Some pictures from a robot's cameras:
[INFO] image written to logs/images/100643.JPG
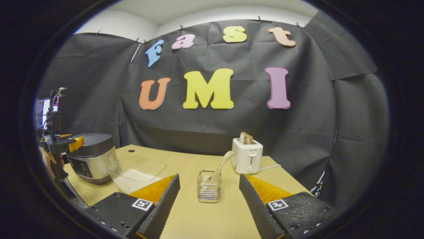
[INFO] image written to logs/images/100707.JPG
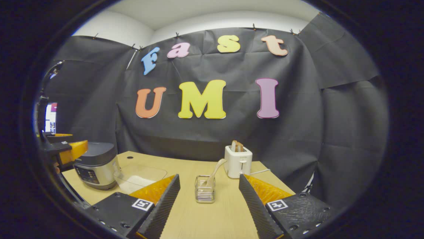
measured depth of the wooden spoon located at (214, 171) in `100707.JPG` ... 417 millimetres
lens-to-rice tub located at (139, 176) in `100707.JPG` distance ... 464 millimetres
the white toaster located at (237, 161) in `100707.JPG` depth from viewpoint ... 545 millimetres
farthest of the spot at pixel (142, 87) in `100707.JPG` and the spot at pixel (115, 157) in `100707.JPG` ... the spot at pixel (142, 87) in `100707.JPG`
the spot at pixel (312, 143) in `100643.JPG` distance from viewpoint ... 559 millimetres
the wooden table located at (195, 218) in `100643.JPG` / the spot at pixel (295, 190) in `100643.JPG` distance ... 377 millimetres
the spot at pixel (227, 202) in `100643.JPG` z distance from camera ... 292 millimetres
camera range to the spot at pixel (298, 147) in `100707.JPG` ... 651 millimetres
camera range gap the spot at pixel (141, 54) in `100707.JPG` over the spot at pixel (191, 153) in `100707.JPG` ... 256 millimetres
